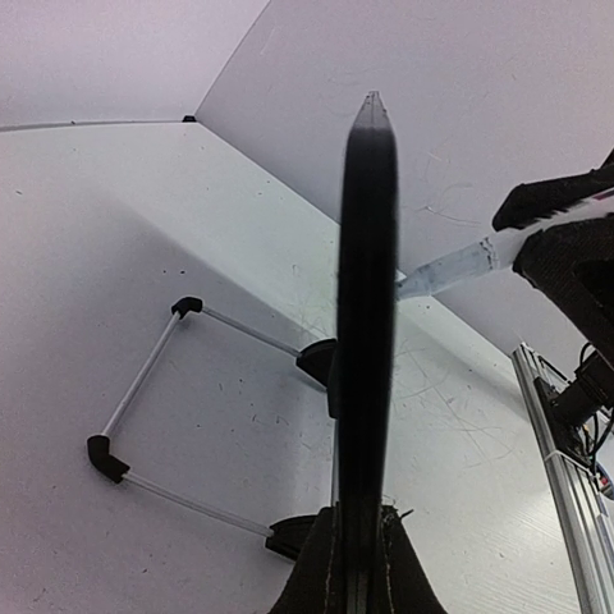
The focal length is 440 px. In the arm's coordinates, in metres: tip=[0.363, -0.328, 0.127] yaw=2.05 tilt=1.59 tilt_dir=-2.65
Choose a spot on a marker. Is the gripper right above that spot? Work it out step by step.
Marker: at (493, 252)
Spot straight below the gripper: below the picture
Error right in the picture ≈ 0.002 m
Error up in the picture ≈ 0.047 m
Picture right, in the arm's axes = (cos(yaw), sin(yaw)) = (cos(2.05), sin(2.05)) = (-0.461, 0.887)
Picture up, in the arm's axes = (-sin(yaw), cos(yaw)) = (-0.887, -0.461)
Move = error right × picture right + error up × picture up = 0.002 × (-0.461, 0.887) + 0.047 × (-0.887, -0.461) = (-0.043, -0.020) m
New position = tip + move = (0.363, -0.328) + (-0.043, -0.020) = (0.320, -0.348) m
Distance to move = √((-0.043)² + (-0.020)²) = 0.047 m
Lined up (within 0.02 m)? 0.047 ≥ 0.02, so no
